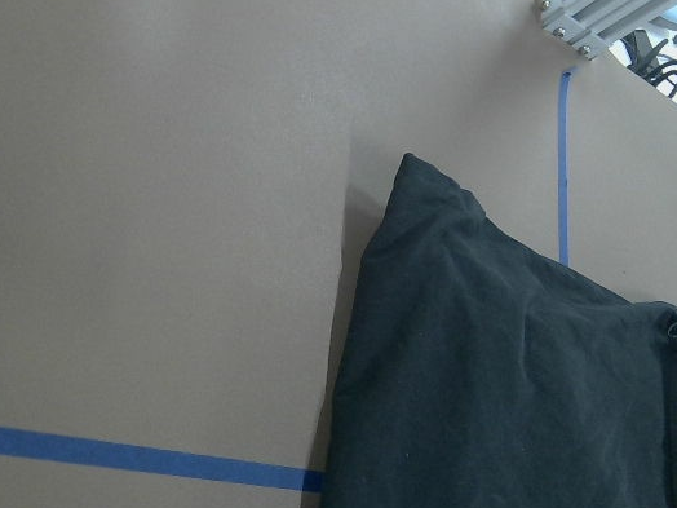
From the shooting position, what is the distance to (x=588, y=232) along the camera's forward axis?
0.467m

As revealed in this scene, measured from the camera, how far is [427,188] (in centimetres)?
34.4

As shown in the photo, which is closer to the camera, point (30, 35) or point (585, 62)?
point (30, 35)

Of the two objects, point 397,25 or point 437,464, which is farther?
point 397,25

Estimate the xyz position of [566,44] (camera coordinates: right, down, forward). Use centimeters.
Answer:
(19.7, -18.1, 51.4)

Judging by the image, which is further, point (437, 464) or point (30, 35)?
point (437, 464)

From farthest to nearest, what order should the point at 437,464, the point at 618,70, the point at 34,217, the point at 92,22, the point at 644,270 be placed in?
the point at 618,70, the point at 644,270, the point at 437,464, the point at 92,22, the point at 34,217

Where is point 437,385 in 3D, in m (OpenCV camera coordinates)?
(0.054, 0.072, 0.325)

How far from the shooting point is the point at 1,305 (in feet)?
0.804

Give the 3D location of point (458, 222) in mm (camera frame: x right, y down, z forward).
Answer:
(70, -18, 351)

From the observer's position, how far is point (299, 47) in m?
0.361

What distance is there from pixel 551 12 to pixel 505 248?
0.753 feet

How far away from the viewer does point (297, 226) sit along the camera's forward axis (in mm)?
327

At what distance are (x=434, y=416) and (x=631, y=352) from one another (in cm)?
19.6

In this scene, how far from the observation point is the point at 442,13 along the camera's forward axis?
1.442ft

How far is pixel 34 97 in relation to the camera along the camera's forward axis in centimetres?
27.3

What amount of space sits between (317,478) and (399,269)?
11.6 centimetres

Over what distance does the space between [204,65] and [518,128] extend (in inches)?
9.63

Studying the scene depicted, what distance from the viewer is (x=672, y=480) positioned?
0.429 metres

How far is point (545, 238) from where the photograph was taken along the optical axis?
0.438 m

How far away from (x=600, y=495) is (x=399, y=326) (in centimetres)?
18.0

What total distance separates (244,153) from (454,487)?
21.2cm

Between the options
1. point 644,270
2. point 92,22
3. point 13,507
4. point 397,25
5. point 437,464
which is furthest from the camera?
point 644,270
